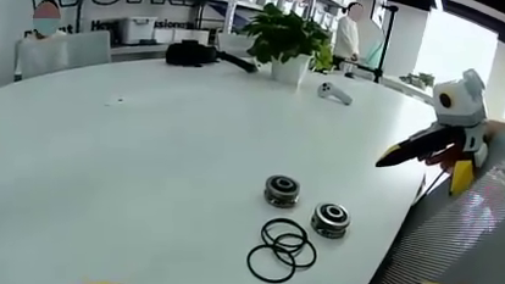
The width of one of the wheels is 4.1 cm.
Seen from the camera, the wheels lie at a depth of 26.4 cm.
